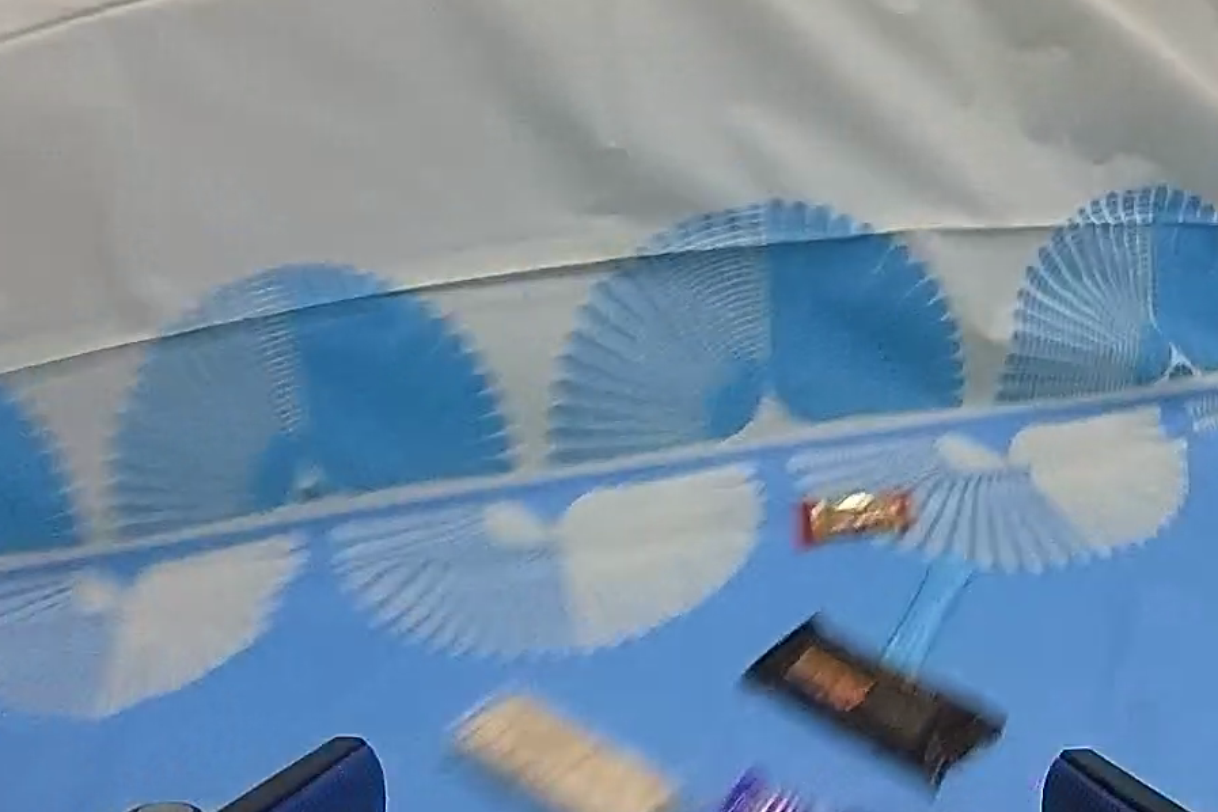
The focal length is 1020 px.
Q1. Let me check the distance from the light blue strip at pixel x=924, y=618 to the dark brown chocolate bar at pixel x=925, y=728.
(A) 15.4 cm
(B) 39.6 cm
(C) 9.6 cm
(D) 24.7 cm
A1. (C) 9.6 cm

